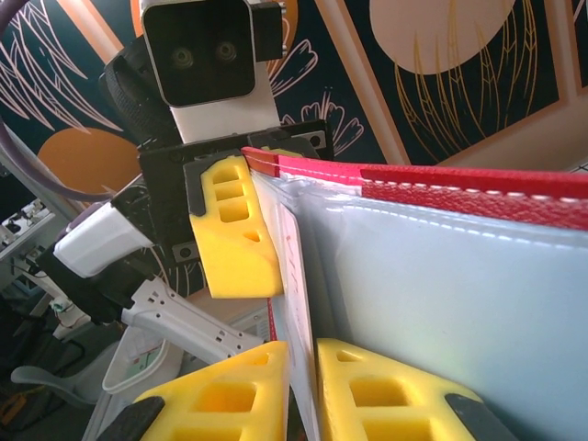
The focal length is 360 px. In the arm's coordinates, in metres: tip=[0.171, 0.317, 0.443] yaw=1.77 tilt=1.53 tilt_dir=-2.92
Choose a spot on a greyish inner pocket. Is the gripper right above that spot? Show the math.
Greyish inner pocket: pixel (441, 294)
Spot straight below the gripper: (301, 358)
Offset right in the image ≈ 0.037 m
Offset up in the image ≈ -0.016 m (as if seen from straight overhead; perspective puts the point's pixel above the landing spot)
Image right, in the arm's axes = (cos(yaw), sin(yaw)) = (cos(1.77), sin(1.77)) = (-0.198, 0.980)
Image up, in the arm's axes = (-sin(yaw), cos(yaw)) = (-0.980, -0.198)
Move = offset right · image right + offset up · image up = 0.037 · (-0.198, 0.980) + (-0.016) · (-0.980, -0.198) = (0.008, 0.039) m
Target = tip + move = (0.171, 0.317) + (0.008, 0.039) = (0.179, 0.356) m
Distance to move = √(0.008² + 0.039²) = 0.040 m
Lined up (within 0.02 m)? 0.040 ≥ 0.02, so no
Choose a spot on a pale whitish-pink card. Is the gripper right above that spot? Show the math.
Pale whitish-pink card: pixel (294, 266)
Spot straight below the gripper: (301, 358)
Offset right in the image ≈ 0.008 m
Offset up in the image ≈ 0.010 m
Image right, in the arm's axes = (cos(yaw), sin(yaw)) = (cos(1.77), sin(1.77)) = (-0.198, 0.980)
Image up, in the arm's axes = (-sin(yaw), cos(yaw)) = (-0.980, -0.198)
Move = offset right · image right + offset up · image up = 0.008 · (-0.198, 0.980) + 0.010 · (-0.980, -0.198) = (-0.011, 0.006) m
Target = tip + move = (0.171, 0.317) + (-0.011, 0.006) = (0.160, 0.323) m
Distance to move = √((-0.011)² + 0.006²) = 0.013 m
Lined up (within 0.02 m)? 0.013 < 0.02, so yes
